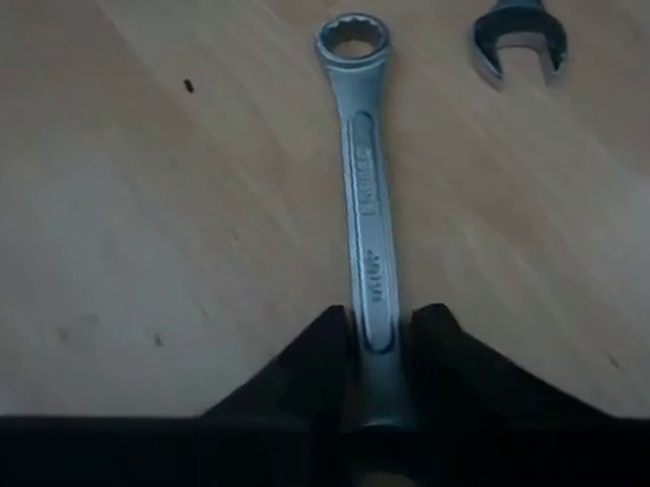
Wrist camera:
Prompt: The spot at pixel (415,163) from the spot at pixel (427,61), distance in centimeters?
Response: 3.1 centimeters.

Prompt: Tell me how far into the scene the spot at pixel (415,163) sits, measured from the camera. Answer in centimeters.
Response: 11.2 centimeters.

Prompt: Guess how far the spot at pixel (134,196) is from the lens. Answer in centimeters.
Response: 11.2 centimeters.

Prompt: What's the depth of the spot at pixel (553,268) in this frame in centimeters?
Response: 10.3 centimeters.

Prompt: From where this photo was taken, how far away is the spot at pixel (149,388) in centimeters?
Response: 9.8 centimeters.

